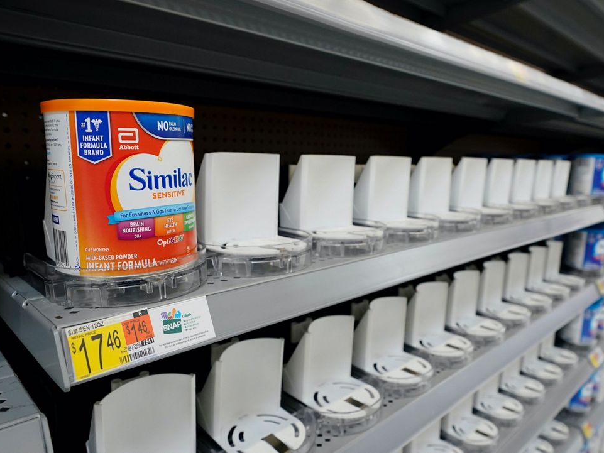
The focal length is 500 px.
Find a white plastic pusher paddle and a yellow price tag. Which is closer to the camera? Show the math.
White plastic pusher paddle: pixel (329, 372), depth ≈ 62.8 cm
Yellow price tag: pixel (109, 343), depth ≈ 32.6 cm
Comparison: 32.6 < 62.8
Answer: yellow price tag
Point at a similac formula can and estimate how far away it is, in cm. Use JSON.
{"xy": [120, 186], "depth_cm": 33.1}
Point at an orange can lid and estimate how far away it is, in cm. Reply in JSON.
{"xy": [115, 105], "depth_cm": 32.3}
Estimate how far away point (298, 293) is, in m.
0.442
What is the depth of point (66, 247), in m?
0.344
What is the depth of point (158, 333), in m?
0.346
